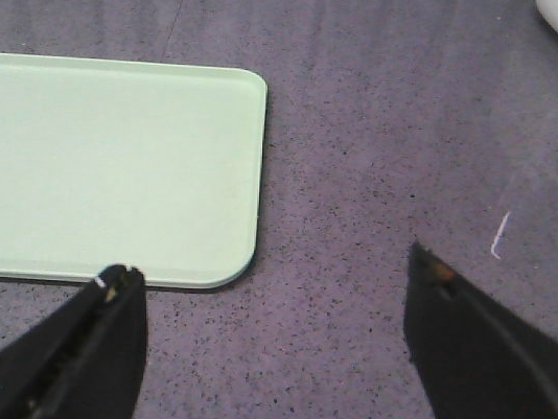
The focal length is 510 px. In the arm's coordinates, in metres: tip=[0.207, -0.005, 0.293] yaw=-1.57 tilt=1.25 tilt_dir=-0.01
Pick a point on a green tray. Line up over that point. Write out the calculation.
Green tray: pixel (75, 165)
Where the gripper would land: below the image
Gap right in the image ≈ -0.153 m
Gap up in the image ≈ 0.250 m
Image right, in the arm's axes = (cos(yaw), sin(yaw)) = (cos(-1.57), sin(-1.57)) = (0.001, -1.000)
Image up, in the arm's axes = (-sin(yaw), cos(yaw)) = (1.000, 0.001)
Move = gap right · image right + gap up · image up = -0.153 · (0.001, -1.000) + 0.250 · (1.000, 0.001) = (0.250, 0.153) m
Goal = tip + move = (0.207, -0.005) + (0.250, 0.153) = (0.457, 0.148) m
Distance to move = √(0.250² + 0.153²) = 0.293 m
Lined up already (within 0.02 m)? 0.293 ≥ 0.02, so no
